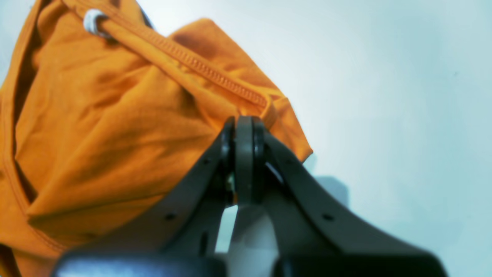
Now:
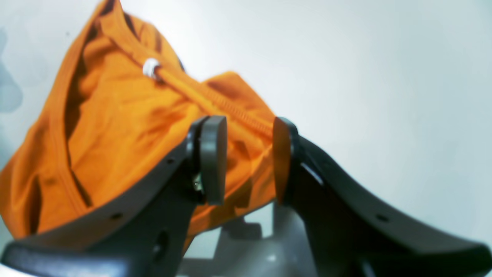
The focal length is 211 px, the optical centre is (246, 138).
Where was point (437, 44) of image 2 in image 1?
out of view
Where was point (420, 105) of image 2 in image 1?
[462, 51]
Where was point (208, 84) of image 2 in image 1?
[175, 38]
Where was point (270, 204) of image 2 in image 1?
hidden
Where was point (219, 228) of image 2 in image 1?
hidden
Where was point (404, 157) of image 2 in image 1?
[441, 123]
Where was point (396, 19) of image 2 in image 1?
out of view
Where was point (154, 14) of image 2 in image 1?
out of view
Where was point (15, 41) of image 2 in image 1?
out of view
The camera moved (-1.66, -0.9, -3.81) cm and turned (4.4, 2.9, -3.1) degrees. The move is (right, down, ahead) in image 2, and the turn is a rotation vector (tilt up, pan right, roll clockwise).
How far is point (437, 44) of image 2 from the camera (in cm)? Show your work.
Same point in image 1: out of view, so can't triangulate
Depth ≈ 19.6 cm
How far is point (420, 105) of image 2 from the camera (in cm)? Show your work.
Same point in image 1: (462, 51)
Lens distortion: small
With the camera's turn undone = (462, 51) rotated by (-4.4, -2.9, 3.1) degrees = (440, 84)
Parallax in y = 84 - 105 = -21 px
Pixels from centre = 84 - 138 = -54 px
Depth = (focal length × move down - pixels from centre × move ahead) / parallax = (211 × (-0.9) - (-54) × (-3.81)) / (-21) = (-189.9 - 205.74) / (-21) = -395.64 / (-21) = 18.8 cm
